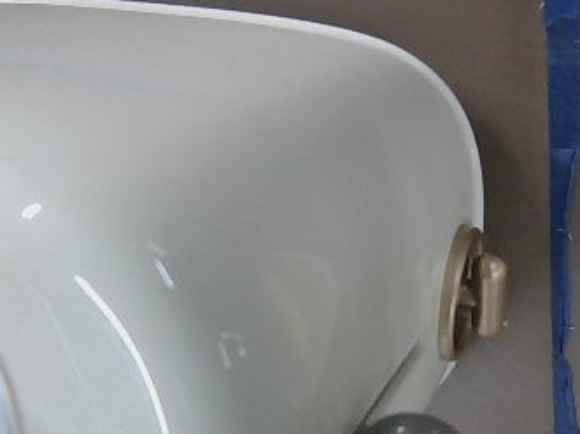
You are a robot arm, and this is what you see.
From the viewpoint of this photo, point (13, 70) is 185 mm away.
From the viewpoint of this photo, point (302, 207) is 157 mm away.
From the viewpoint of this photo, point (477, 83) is 252 mm away.
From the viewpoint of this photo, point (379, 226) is 178 mm away.
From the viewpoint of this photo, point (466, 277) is 222 mm away.
